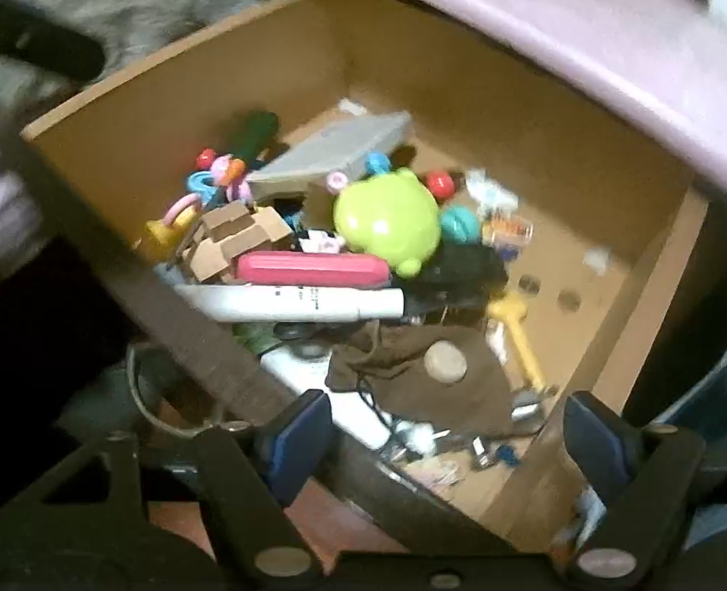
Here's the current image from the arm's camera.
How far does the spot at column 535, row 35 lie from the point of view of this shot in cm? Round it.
~28 centimeters
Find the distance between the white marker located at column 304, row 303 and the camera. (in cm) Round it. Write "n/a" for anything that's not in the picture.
~29 centimeters
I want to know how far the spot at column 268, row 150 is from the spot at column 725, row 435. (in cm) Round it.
~44 centimeters
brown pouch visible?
Yes
